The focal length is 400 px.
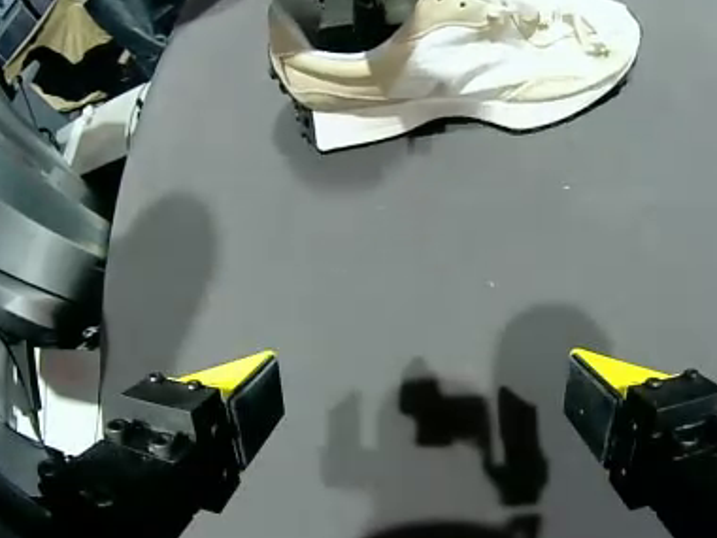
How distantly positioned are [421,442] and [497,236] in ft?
0.469

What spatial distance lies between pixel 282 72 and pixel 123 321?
10.19 inches

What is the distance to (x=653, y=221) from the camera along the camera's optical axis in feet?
0.725

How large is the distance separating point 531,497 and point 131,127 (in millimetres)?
938

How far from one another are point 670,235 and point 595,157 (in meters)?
0.081

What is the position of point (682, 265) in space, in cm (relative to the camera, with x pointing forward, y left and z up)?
(20.7, -21.7, -0.5)

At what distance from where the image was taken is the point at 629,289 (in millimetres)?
216

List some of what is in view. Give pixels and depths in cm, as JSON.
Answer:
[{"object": "shoe", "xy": [463, 53], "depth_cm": 21.8}]

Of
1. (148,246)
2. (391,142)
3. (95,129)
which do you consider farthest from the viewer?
(95,129)

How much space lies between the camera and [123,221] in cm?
36.1

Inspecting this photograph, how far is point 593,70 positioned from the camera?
0.224 metres

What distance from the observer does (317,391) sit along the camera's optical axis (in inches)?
10.17

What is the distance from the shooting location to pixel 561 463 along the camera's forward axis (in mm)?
201

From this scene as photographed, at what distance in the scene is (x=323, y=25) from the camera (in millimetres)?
164

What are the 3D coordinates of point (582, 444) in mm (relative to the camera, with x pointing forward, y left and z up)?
(200, -130, -113)

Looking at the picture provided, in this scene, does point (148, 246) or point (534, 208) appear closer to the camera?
point (534, 208)

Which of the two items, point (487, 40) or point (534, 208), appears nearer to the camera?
point (487, 40)

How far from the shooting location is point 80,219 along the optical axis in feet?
1.936
